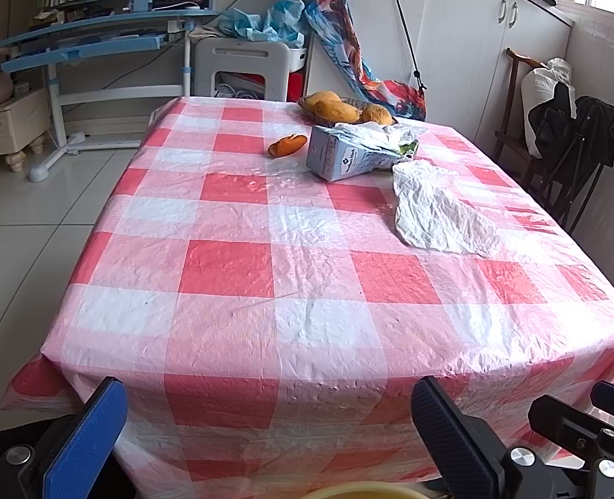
- how far away is the blue carton at (339, 159) from the camera in this shot
Give it in meters.
- 0.320 metres.
- Find which of the crumpled white plastic bag at (438, 211) and the white stool at (246, 66) lies farther from the camera.
- The white stool is the farther one.
- Looking at this photo, what's the depth of the surface at (47, 107)? Give it in meters.
- It's about 1.165 metres away.
- For this image, determine the depth of the blue desk at (95, 42). Give it in meters.
- I'd estimate 0.784 metres.
- Which has the lower depth value, the surface at (104, 446) or the orange peel at (287, 144)?
- Closer: the surface at (104, 446)
